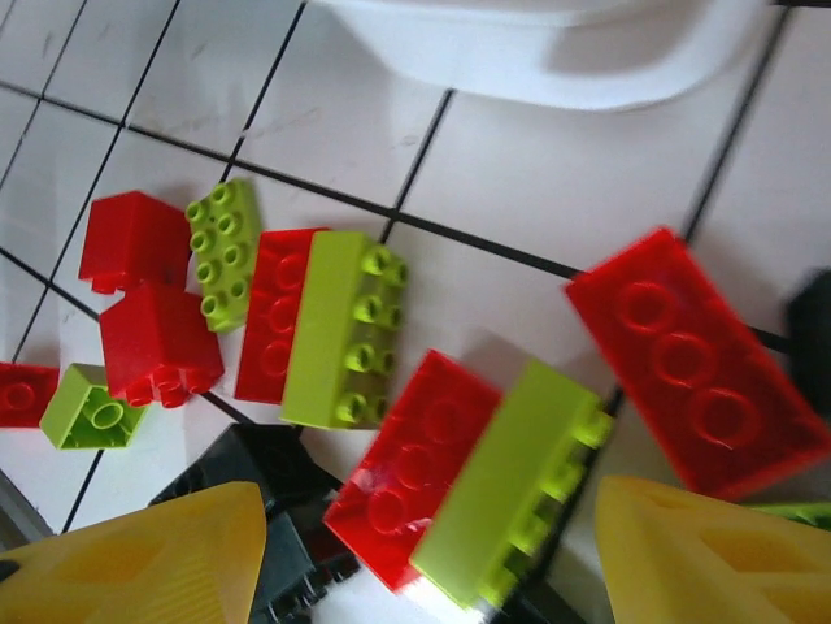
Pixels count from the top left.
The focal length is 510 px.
1. If the lime green studded brick at pixel (226, 228) were moved halfway toward the lime green lego at pixel (351, 317), would it then be right of the lime green lego at pixel (351, 317) in the camera's view?
no
2. I want to add a text label beside the lime green studded brick at pixel (226, 228) on its side facing the gripper. Should it go to the right or left of the lime green studded brick at pixel (226, 228)?
right
3. Cropping away the half of the image with the part of the white tub at pixel (584, 55), which half would be kept, left or right?
left
